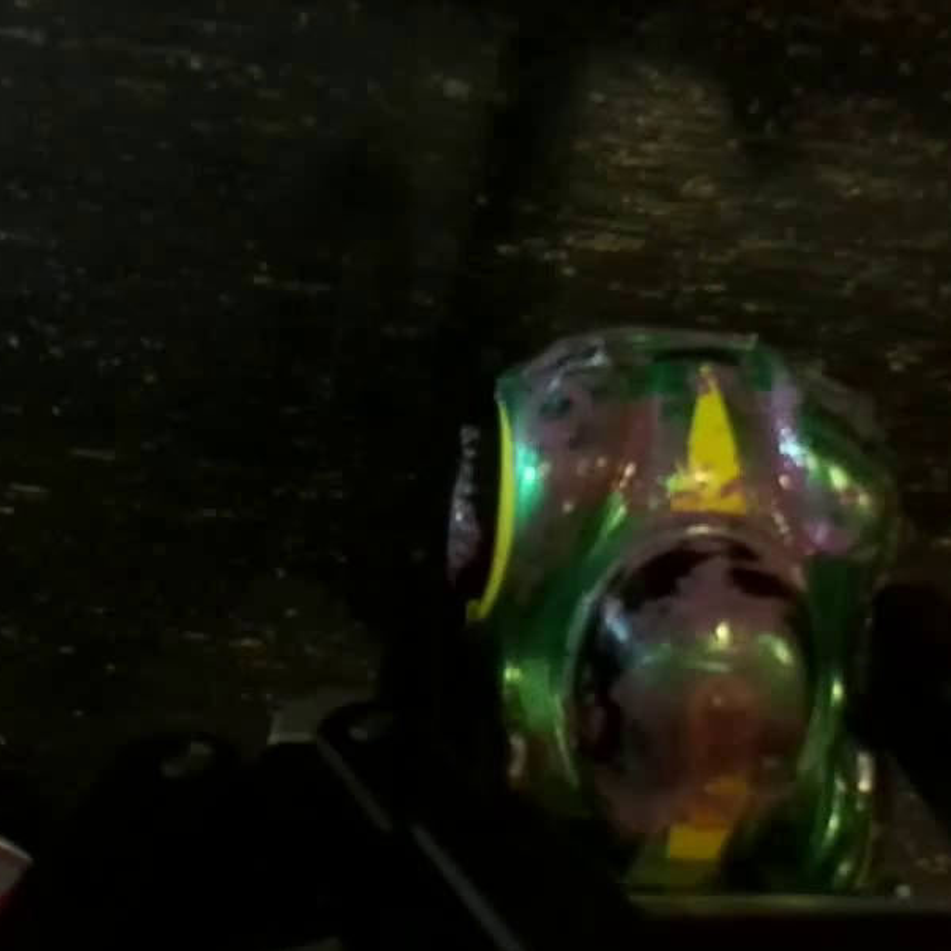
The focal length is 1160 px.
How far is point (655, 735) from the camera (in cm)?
13.4
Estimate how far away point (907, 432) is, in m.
0.179
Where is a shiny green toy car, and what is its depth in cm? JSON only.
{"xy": [677, 502], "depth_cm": 13.9}
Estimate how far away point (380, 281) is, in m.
0.172
